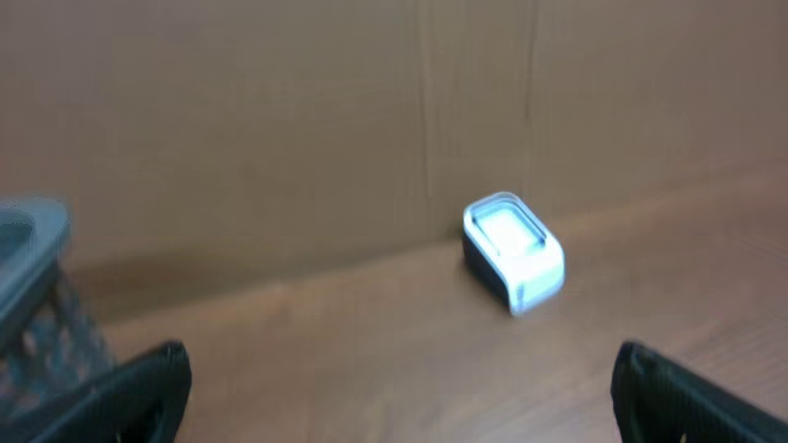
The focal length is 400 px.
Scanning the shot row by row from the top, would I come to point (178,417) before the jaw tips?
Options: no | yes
no

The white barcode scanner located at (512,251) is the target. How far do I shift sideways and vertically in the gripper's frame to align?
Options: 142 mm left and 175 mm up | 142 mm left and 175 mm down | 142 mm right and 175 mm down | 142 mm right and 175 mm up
142 mm right and 175 mm down

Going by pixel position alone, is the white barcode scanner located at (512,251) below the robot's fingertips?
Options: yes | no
no

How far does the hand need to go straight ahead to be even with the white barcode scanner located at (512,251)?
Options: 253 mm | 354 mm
354 mm

